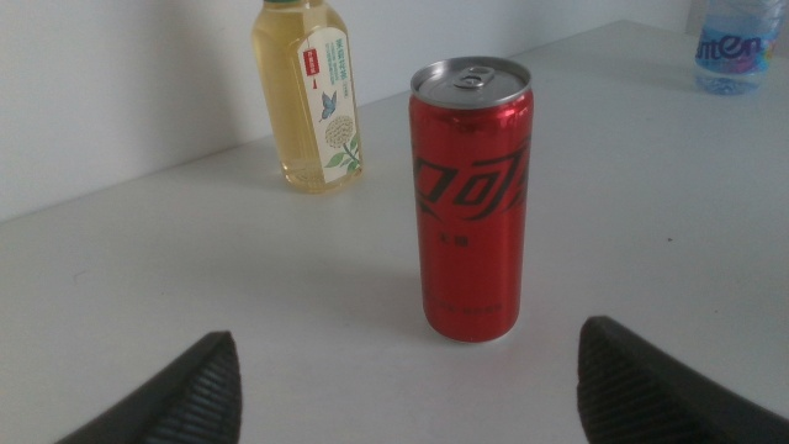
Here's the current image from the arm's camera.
Prompt: How much higher or lower than the tool line is the tea bottle seen at (312, 100), as seen by the wrist camera in cm?
Response: 0.7 up

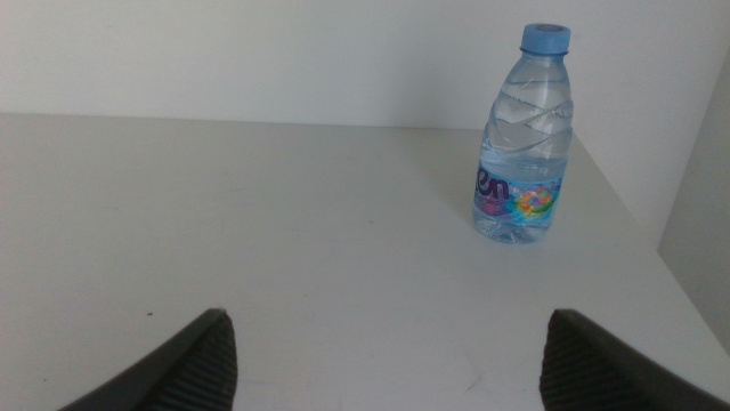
Prompt: How much higher or lower than the tool line is the blue cap seen at (545, 37), as seen by the wrist camera in cm?
Response: 5.6 up

